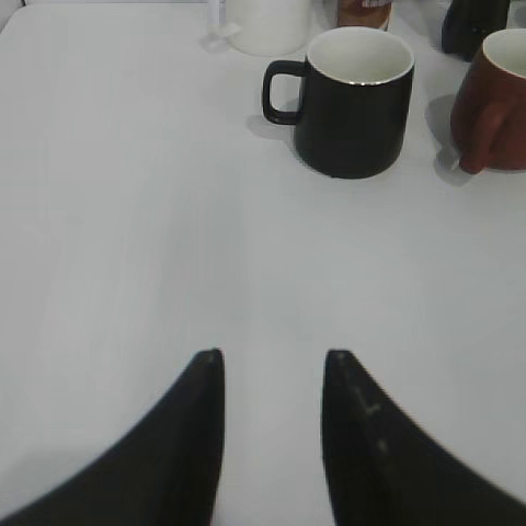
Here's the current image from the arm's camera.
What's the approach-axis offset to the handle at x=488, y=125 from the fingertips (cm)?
Approximately 29.9 cm.
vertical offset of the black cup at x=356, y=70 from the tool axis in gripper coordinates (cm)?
Up 4.7 cm.
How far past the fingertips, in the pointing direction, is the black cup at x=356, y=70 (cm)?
Approximately 36.6 cm.
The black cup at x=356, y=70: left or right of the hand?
Right.
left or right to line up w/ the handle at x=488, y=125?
Right.
